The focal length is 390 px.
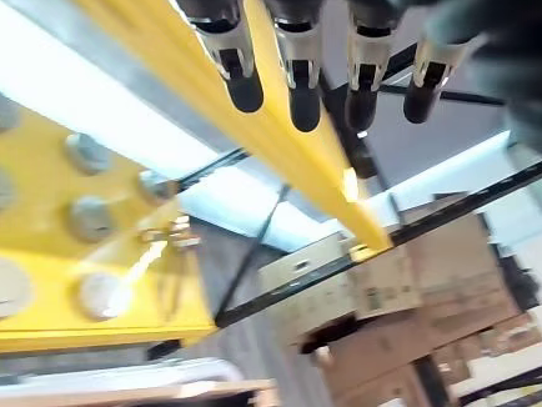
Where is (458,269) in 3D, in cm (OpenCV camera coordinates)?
(71.4, 24.9, 139.1)

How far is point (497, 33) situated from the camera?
0.240ft

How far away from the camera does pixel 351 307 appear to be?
1.59 metres

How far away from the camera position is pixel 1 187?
652mm

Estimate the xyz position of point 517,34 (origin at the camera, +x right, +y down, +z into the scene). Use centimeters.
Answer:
(4.7, -3.2, 7.1)

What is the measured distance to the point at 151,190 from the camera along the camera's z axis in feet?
3.12

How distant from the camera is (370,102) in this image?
0.617ft

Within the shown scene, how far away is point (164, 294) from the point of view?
84.2 centimetres

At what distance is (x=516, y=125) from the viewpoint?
3.86 inches

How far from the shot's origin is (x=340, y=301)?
162.8 centimetres

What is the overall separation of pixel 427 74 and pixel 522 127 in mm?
73

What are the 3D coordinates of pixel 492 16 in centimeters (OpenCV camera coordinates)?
(4.0, -3.4, 6.9)

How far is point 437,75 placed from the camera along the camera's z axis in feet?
0.53
